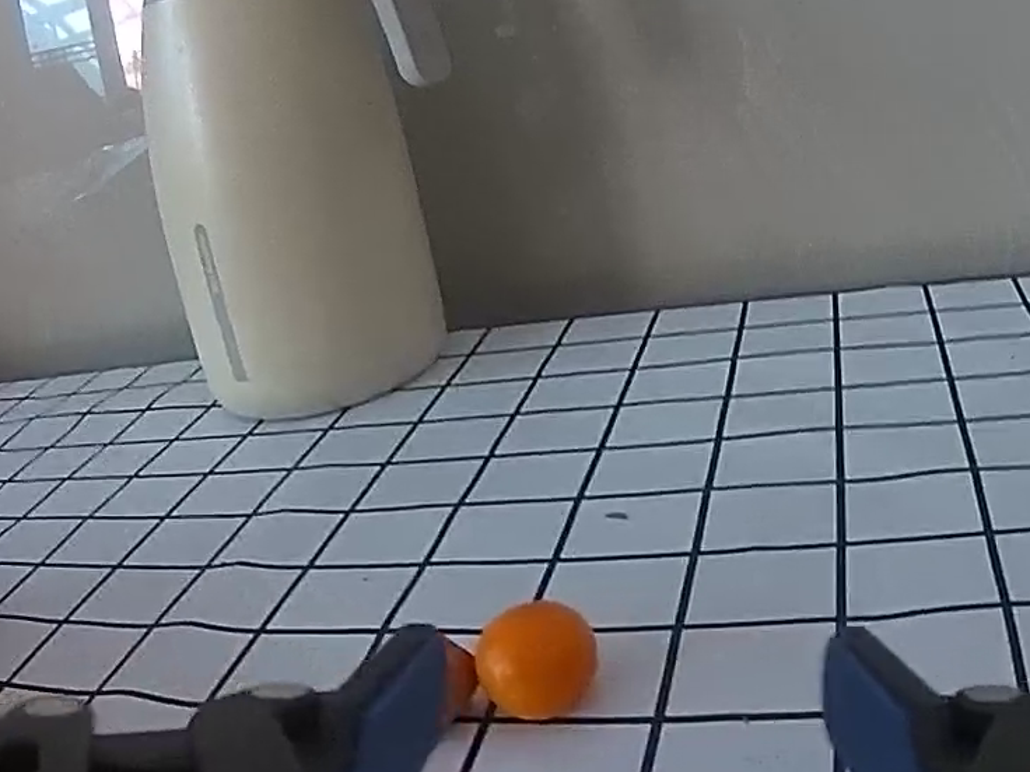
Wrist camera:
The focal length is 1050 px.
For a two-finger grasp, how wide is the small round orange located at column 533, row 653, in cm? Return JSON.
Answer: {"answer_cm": 3.1}
